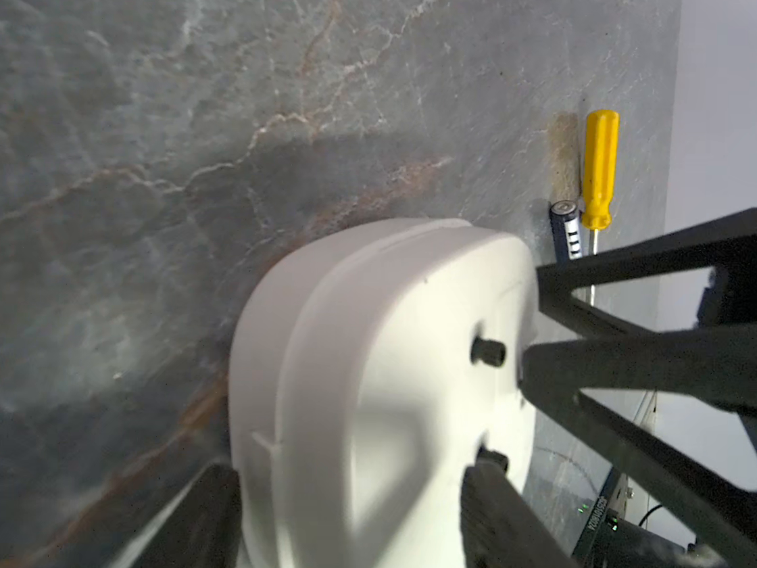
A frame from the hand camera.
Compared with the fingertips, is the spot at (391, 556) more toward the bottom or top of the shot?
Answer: bottom
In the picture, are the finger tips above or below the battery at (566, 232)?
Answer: below
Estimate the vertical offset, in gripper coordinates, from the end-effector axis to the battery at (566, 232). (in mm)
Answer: down by 25 millimetres
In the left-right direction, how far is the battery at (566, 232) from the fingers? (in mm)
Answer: right by 120 millimetres
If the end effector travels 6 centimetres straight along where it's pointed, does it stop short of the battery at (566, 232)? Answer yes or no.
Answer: yes
